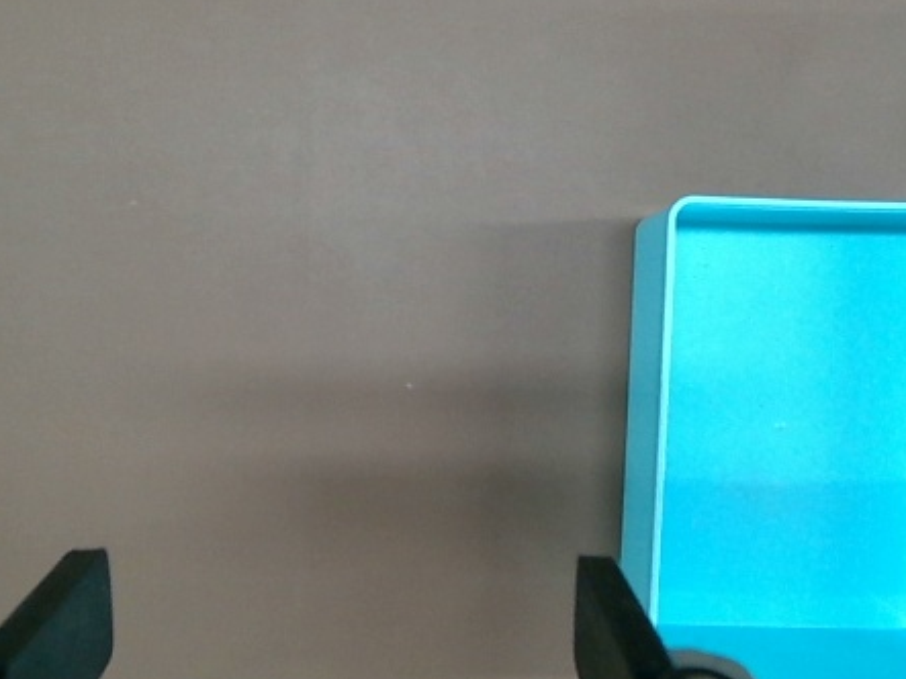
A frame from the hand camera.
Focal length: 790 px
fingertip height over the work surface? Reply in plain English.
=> I'd estimate 41.1 centimeters.
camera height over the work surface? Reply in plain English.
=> The camera is at 57.1 centimeters.
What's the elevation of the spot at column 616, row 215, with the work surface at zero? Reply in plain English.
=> It's 0.0 centimeters up.
